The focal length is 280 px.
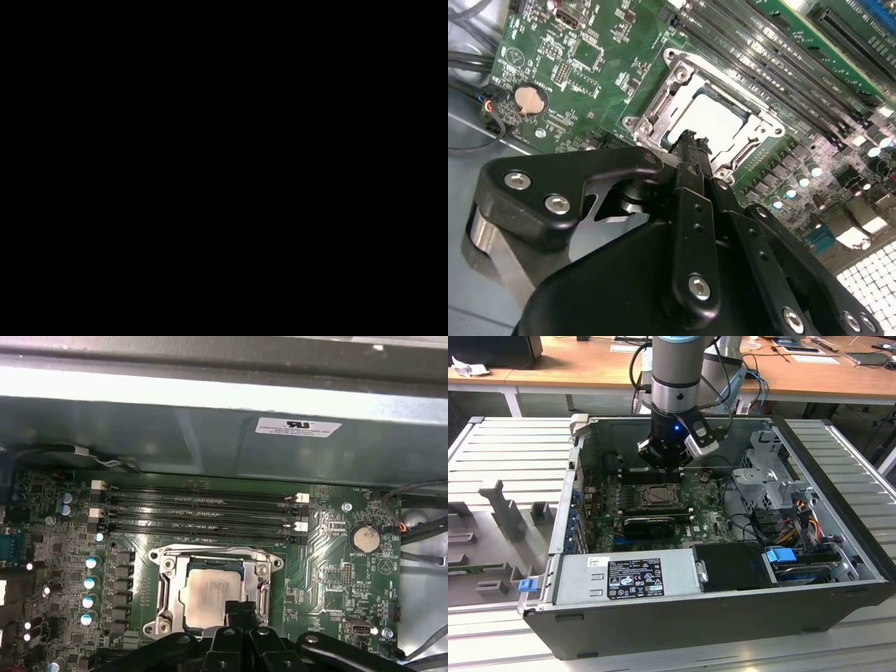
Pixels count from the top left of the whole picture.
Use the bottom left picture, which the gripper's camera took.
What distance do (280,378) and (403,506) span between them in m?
0.22

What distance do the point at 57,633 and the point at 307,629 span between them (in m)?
0.19

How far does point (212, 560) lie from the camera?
0.684 ft

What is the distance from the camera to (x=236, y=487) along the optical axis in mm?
214

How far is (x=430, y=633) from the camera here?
0.22m

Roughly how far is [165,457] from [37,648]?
0.17m

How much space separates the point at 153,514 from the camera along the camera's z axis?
21.1 cm

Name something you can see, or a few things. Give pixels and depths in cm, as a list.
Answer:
- cpu (208,593): 20.2 cm

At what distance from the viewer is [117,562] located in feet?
0.68

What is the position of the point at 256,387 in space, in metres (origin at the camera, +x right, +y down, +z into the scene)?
(0.008, -0.029, 0.067)

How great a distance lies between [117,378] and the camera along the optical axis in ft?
0.22

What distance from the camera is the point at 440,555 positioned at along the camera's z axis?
23.0cm

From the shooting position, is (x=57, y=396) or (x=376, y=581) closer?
(x=57, y=396)

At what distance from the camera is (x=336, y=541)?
0.21m

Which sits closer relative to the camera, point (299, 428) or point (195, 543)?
point (299, 428)

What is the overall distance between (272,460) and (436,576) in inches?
7.25

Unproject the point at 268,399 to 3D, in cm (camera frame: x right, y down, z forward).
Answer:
(1.1, -2.6, 6.7)

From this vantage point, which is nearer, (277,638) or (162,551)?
(277,638)
